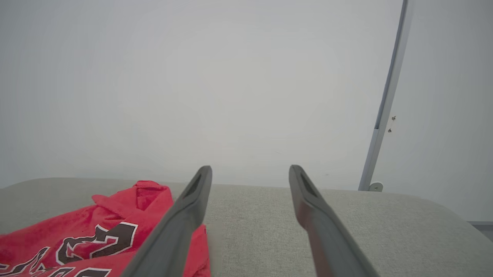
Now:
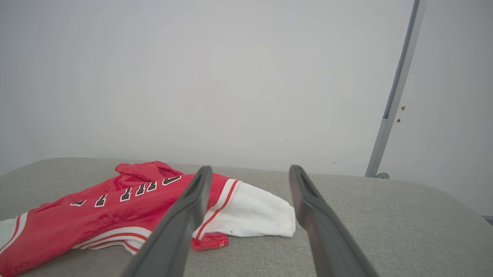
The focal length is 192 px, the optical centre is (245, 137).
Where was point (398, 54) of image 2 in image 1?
[386, 66]
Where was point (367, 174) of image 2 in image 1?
[360, 188]
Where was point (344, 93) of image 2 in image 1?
[335, 106]
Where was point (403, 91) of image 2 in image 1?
[393, 101]
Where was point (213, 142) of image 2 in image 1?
[203, 157]
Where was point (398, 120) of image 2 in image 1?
[389, 130]
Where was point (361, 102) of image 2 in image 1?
[352, 114]
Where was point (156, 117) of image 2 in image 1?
[142, 134]
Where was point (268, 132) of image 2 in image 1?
[259, 146]
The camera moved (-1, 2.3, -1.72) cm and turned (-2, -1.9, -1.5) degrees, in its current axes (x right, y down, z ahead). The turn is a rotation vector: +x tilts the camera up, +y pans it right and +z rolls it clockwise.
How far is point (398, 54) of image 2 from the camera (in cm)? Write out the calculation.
Same point in image 1: (386, 66)
Lens distortion: small
Without the rotation = (386, 66) rotated by (2, 1.9, 1.5) degrees = (400, 60)
Parallax in y = 60 - 54 = 6 px, too small to triangulate
Depth by eye ≈ 45.3 cm
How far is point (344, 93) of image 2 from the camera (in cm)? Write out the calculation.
Same point in image 1: (335, 106)
Lens distortion: small
Without the rotation = (335, 106) rotated by (2, 1.9, 1.5) degrees = (344, 101)
Parallax in y = 101 - 93 = 8 px, too small to triangulate
Depth by eye ≈ 50.5 cm
